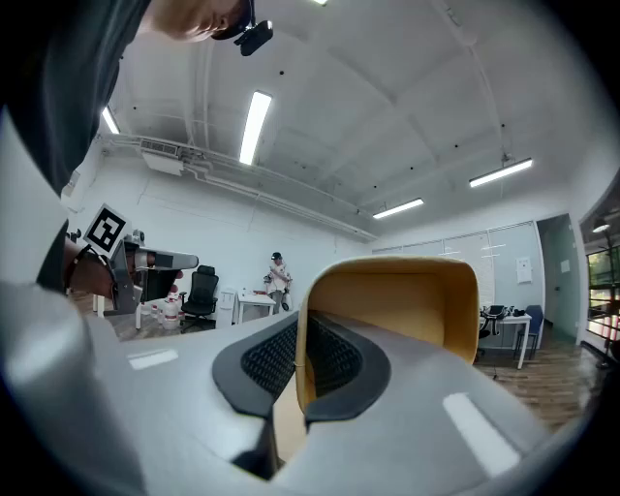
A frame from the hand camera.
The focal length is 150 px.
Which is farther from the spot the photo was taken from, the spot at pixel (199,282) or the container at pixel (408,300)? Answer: spot at pixel (199,282)
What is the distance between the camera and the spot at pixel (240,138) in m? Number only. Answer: 2.49
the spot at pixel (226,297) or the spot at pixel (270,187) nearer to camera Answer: spot at pixel (226,297)
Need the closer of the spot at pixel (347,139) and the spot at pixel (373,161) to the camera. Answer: spot at pixel (347,139)
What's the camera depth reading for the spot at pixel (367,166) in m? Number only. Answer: 3.25
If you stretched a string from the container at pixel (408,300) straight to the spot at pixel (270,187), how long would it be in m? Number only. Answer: 3.92
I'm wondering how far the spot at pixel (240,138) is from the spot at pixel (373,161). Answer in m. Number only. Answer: 3.04
